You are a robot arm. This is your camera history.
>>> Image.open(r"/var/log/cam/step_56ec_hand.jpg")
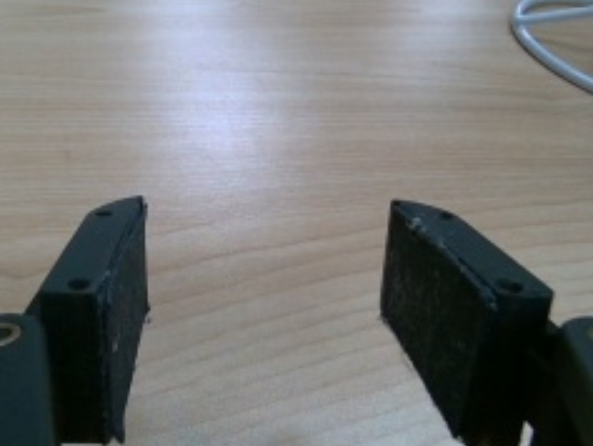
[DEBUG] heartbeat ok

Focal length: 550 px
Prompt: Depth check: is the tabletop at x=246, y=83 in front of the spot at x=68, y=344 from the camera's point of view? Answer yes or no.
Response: No

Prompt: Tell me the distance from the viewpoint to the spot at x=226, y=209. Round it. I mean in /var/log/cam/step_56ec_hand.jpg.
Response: 17 cm

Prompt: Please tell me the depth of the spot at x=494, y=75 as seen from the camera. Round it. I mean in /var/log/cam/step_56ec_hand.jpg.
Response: 28 cm

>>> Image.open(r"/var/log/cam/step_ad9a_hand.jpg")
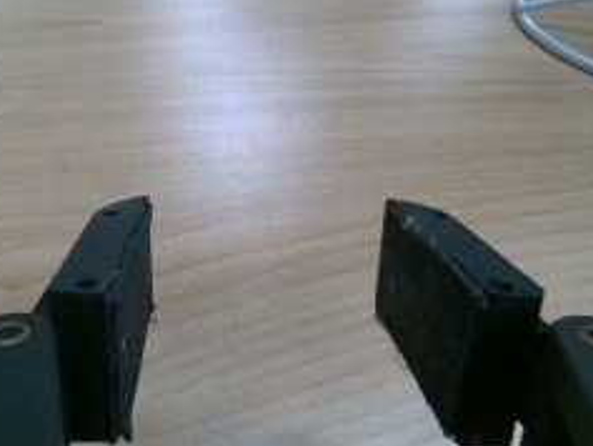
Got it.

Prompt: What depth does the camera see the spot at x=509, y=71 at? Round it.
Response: 27 cm

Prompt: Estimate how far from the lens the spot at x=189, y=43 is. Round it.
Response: 25 cm

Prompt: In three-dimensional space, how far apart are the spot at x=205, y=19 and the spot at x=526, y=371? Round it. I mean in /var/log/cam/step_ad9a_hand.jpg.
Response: 24 cm

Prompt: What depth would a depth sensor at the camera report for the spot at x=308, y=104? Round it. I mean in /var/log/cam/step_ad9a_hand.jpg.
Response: 23 cm

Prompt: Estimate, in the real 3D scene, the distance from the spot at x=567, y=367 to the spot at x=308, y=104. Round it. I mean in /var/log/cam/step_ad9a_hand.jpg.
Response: 17 cm

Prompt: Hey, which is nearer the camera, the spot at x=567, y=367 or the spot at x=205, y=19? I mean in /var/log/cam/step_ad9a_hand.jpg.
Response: The spot at x=567, y=367

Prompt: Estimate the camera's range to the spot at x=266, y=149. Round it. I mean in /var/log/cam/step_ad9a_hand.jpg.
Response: 20 cm

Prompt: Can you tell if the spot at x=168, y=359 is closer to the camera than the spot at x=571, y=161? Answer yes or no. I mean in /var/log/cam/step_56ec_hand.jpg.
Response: Yes

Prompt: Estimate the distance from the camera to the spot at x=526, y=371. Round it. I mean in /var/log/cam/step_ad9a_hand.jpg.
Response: 8 cm

